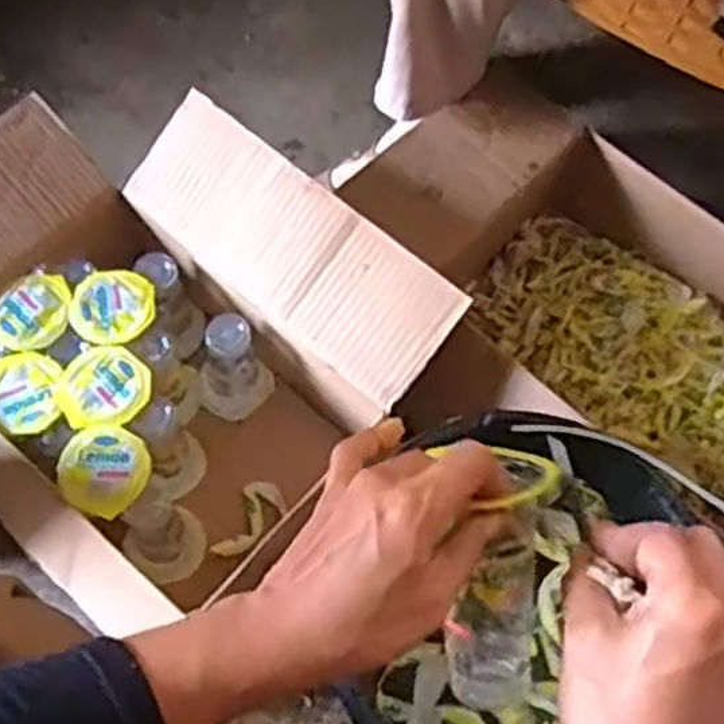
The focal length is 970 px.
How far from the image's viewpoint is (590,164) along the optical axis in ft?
3.133

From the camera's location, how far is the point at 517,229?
1.021 m

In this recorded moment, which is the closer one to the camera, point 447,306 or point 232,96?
point 447,306

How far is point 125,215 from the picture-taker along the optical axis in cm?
88.4

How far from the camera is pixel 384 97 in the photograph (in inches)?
34.42

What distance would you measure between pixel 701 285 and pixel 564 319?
0.135m

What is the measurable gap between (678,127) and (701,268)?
0.183 meters

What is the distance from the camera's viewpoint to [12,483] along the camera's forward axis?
0.843m

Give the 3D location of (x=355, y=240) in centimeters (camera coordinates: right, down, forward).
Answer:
(-0.6, -10.3, 82.1)

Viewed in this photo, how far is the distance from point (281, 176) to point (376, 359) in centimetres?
18.0

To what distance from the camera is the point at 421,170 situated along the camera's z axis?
0.908 metres

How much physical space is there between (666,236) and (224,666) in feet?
2.357

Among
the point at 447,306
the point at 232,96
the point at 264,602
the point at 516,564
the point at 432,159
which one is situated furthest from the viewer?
the point at 232,96

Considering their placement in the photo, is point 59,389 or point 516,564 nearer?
point 516,564

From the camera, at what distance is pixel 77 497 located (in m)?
0.764

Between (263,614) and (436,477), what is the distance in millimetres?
91

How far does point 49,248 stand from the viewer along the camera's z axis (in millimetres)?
860

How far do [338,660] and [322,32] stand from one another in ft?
2.855

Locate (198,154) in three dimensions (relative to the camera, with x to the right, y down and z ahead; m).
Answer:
(-0.148, -0.188, 0.869)

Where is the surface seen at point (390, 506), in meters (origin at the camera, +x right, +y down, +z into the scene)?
(0.012, 0.059, 0.398)

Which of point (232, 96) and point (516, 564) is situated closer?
point (516, 564)

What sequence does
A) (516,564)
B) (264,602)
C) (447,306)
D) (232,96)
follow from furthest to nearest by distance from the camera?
(232,96) → (447,306) → (516,564) → (264,602)

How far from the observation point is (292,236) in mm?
831
